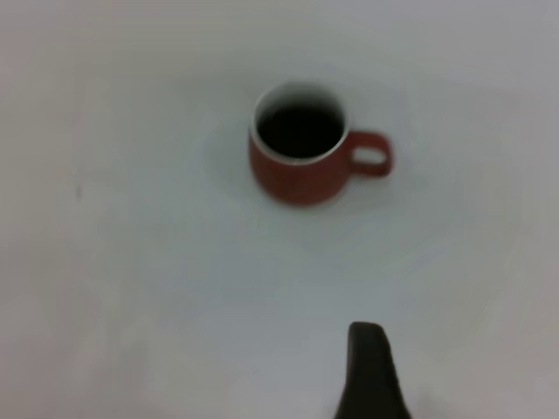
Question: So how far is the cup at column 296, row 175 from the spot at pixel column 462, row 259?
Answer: about 16.7 cm

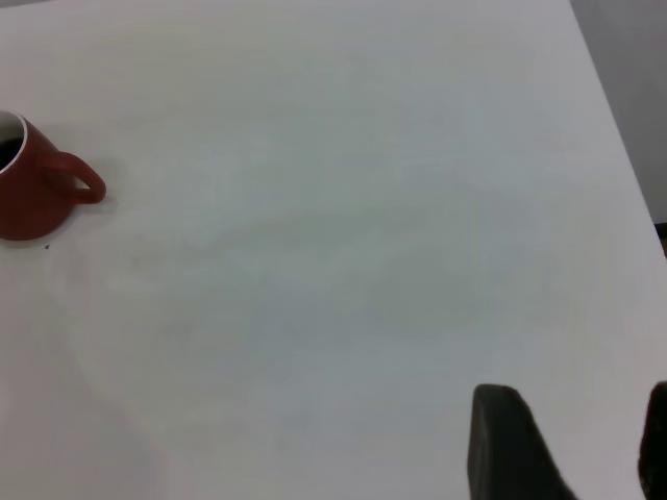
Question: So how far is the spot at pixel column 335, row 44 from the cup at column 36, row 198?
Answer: about 33.0 cm

